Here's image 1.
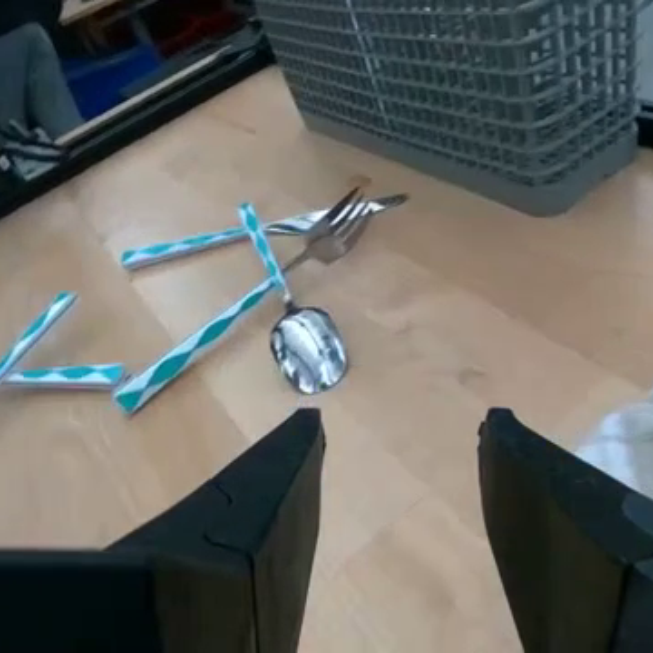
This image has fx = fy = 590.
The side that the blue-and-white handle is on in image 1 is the left.
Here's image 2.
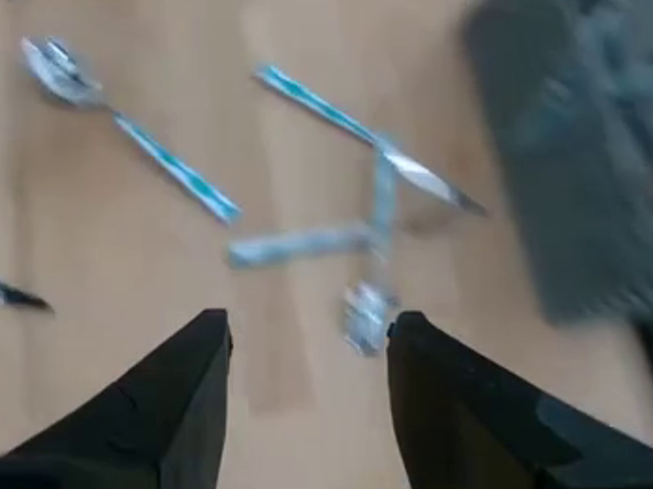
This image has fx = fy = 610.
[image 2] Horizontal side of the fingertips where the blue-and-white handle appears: left
